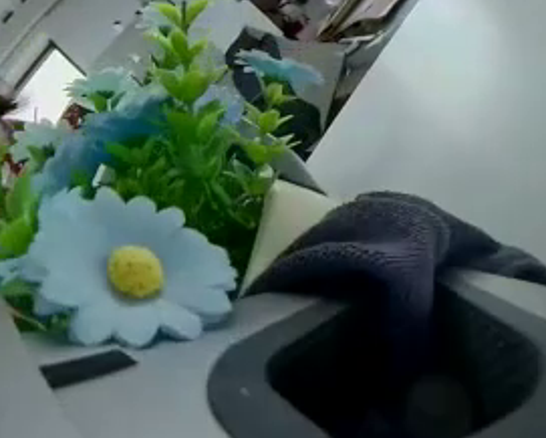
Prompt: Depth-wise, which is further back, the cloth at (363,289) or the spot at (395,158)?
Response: The spot at (395,158).

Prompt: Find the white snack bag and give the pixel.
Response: Not visible.

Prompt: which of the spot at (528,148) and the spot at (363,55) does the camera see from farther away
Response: The spot at (363,55).

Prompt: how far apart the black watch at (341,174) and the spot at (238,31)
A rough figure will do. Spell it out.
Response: No black watch in this image.

